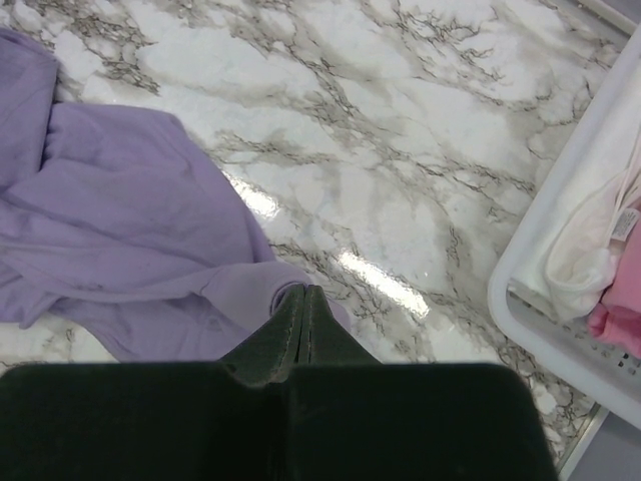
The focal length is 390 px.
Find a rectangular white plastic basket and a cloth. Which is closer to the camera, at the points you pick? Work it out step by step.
Rectangular white plastic basket: at (586, 373), depth: about 29.4 cm
Cloth: at (130, 237), depth: about 38.1 cm
Comparison: 29.4 < 38.1
Closer: rectangular white plastic basket
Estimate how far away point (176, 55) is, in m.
0.415
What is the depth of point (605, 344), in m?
0.398
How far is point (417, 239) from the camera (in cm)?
40.5
